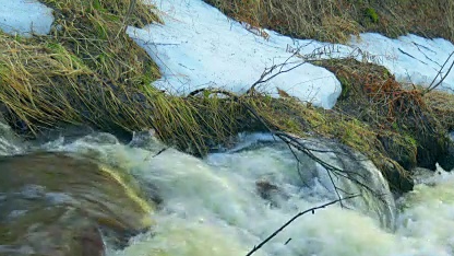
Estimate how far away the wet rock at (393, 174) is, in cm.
549.2
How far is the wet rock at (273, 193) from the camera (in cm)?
459.8
